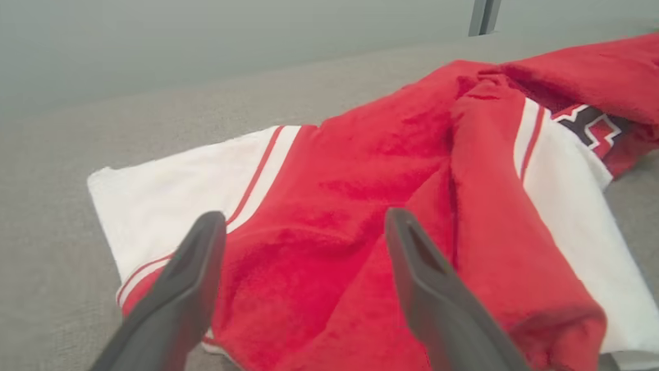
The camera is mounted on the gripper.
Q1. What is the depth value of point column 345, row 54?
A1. 76.9 centimetres

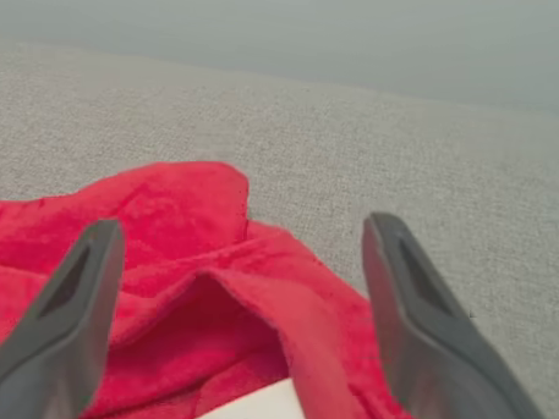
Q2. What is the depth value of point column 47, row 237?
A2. 23.3 centimetres

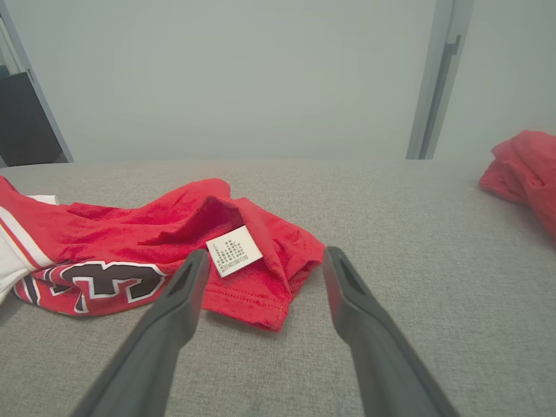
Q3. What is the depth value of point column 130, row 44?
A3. 66.7 centimetres

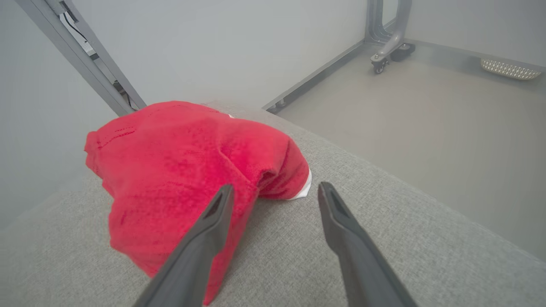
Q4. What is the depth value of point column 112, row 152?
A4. 13.9 centimetres

